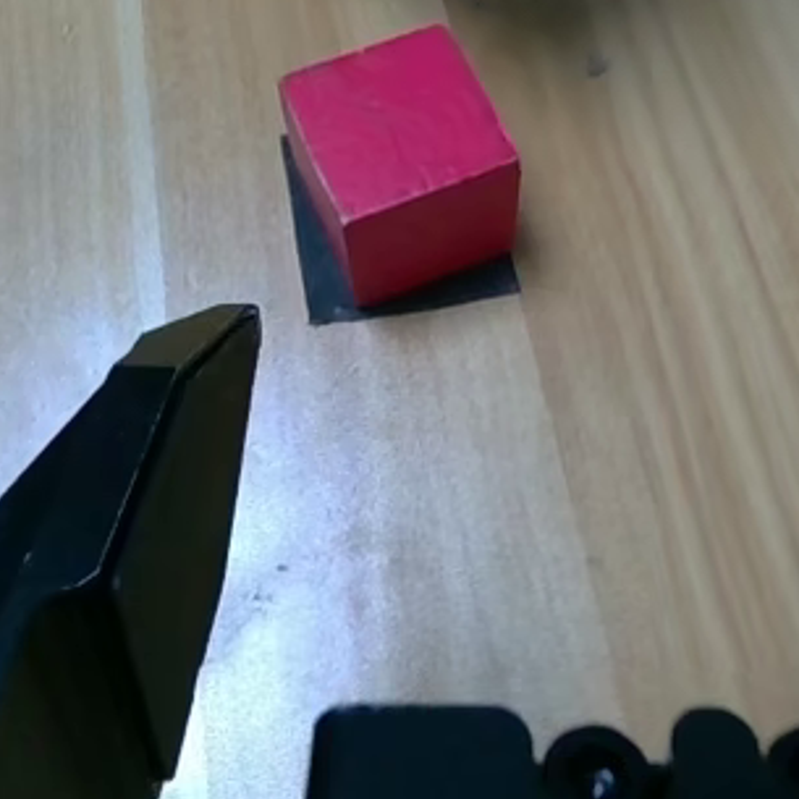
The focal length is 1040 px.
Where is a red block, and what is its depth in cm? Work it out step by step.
Location: (407, 158)
Opposite edges: (363, 50), (451, 272)
Size in the image = √((451 - 363)² + (272 - 50)²) = 239 px
Actual size ≈ 5.3 cm
Depth = focal length × actual size / size in the image = 1040 × 5.3 / 239 = 23.1 cm
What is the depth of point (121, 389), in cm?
10.0
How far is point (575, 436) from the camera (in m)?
0.220
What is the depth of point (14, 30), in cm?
27.9
